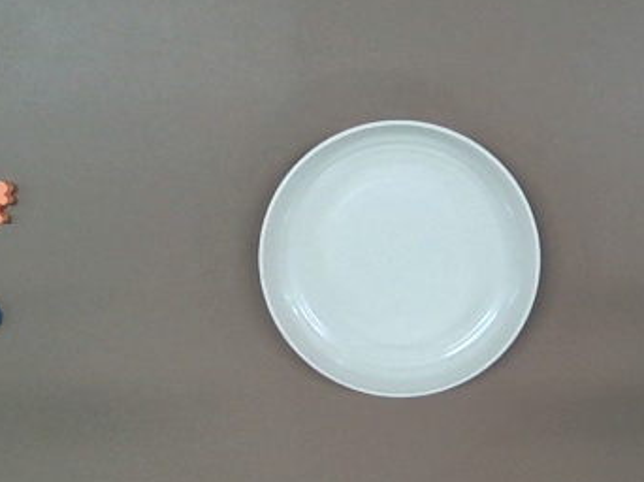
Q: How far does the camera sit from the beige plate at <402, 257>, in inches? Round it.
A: Around 21 in
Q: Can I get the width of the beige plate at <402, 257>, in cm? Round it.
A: Around 20 cm
